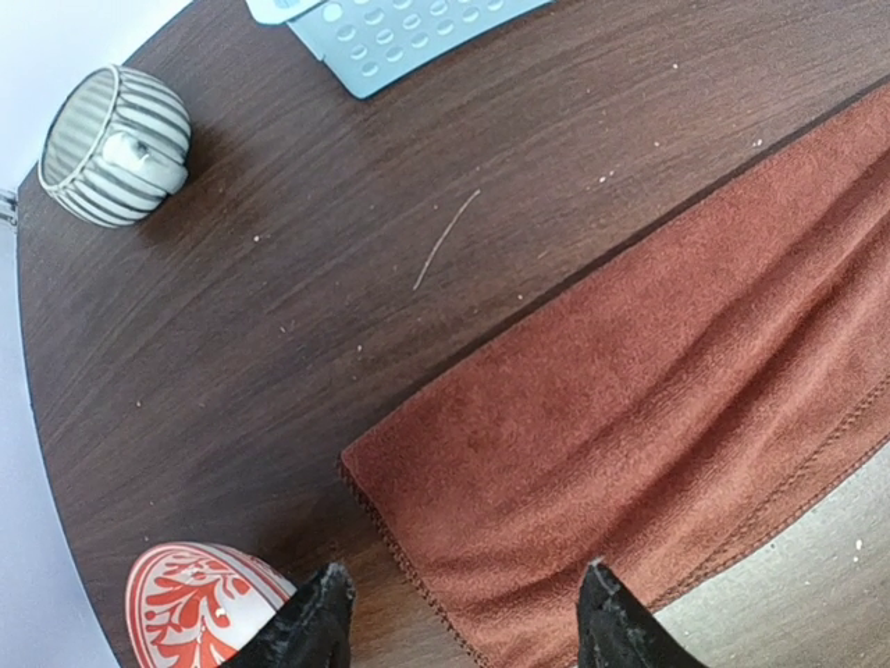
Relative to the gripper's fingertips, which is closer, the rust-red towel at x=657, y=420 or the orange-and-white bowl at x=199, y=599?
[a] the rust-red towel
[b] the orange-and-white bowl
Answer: [a]
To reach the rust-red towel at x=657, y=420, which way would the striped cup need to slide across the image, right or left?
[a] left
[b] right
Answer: [b]
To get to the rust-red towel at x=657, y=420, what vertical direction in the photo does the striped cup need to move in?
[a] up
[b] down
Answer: [b]
